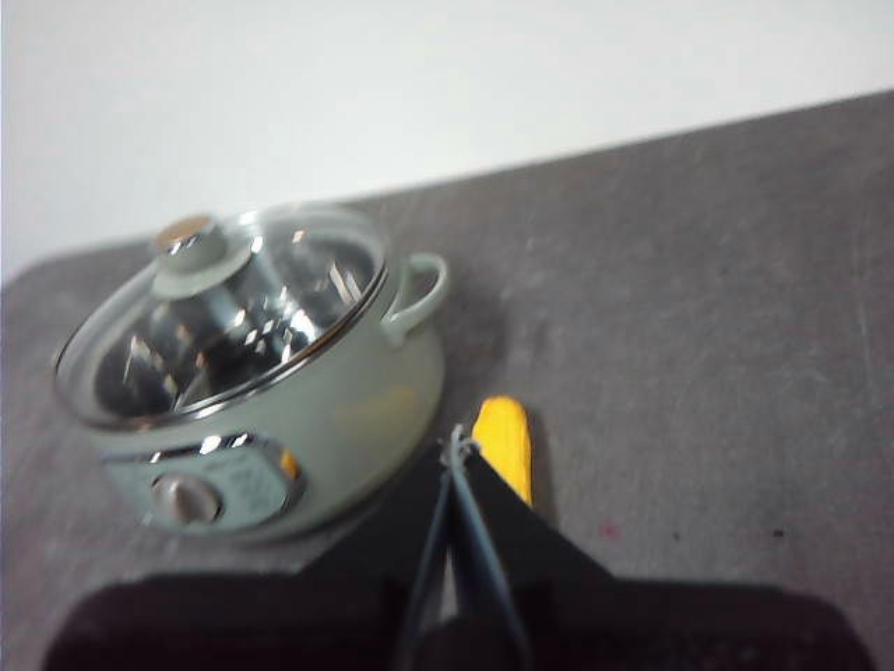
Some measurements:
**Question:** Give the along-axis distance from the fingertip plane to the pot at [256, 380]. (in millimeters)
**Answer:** 200mm

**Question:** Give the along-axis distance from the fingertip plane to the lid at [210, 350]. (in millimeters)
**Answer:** 357mm

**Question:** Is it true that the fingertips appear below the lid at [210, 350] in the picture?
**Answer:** yes

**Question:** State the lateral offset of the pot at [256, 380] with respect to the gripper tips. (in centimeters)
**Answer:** 11.1cm to the left

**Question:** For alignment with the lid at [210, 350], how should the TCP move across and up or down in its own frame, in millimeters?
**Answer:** 200mm to the left; 125mm down

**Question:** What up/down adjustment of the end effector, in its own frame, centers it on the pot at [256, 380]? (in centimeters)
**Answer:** 7.8cm down

